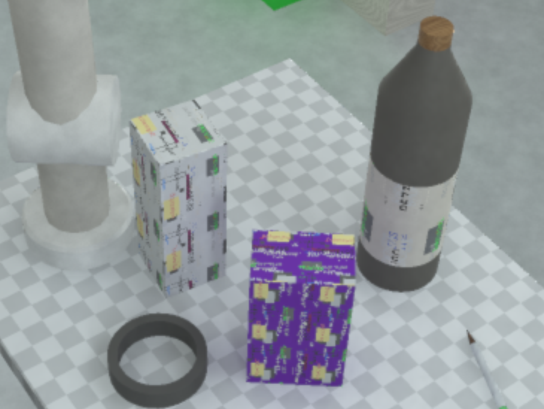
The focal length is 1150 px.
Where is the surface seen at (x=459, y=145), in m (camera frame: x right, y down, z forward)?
(0.175, -0.055, 1.067)

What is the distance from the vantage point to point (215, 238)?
115.0 cm

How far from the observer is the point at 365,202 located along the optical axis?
114.8 cm

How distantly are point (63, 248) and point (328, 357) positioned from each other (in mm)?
301

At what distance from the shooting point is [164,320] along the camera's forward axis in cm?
112.8

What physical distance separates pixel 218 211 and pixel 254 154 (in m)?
0.22

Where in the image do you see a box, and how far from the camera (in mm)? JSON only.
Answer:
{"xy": [179, 196], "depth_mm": 1082}

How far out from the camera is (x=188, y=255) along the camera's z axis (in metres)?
1.15

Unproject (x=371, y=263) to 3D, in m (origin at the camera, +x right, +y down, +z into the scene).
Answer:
(0.103, 0.061, 1.182)

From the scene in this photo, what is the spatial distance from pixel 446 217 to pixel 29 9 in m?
0.45

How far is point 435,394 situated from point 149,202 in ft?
1.09

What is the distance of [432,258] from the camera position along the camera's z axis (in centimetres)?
117.4

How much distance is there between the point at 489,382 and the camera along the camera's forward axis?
110.9 cm

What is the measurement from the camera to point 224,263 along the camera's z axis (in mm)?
1185

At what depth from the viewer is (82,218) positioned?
3.861 feet
